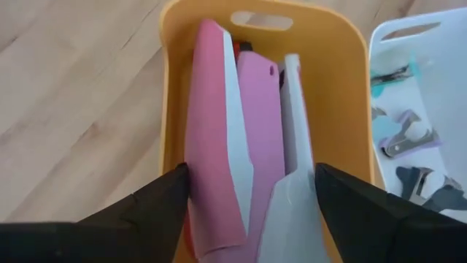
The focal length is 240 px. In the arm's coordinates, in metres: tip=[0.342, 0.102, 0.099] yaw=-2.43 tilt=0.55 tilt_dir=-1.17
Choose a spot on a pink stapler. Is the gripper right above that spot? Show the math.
Pink stapler: pixel (218, 146)
Going straight down, the gripper lands at: (254, 173)
Offset right in the image: about -0.018 m
Offset up in the image: about 0.011 m
Image right, in the arm's axes = (cos(yaw), sin(yaw)) = (cos(-2.43), sin(-2.43)) = (-0.757, -0.653)
Image up, in the arm's axes = (-sin(yaw), cos(yaw)) = (0.653, -0.757)
Move = offset right * image right + offset up * image up = -0.018 * (-0.757, -0.653) + 0.011 * (0.653, -0.757) = (0.021, 0.003) m
Goal = tip + move = (0.342, 0.102) + (0.021, 0.003) = (0.363, 0.105) m
Distance to move = sqrt(0.021^2 + 0.003^2) = 0.021 m
Lined up (within 0.02 m)? 0.021 >= 0.02, so no
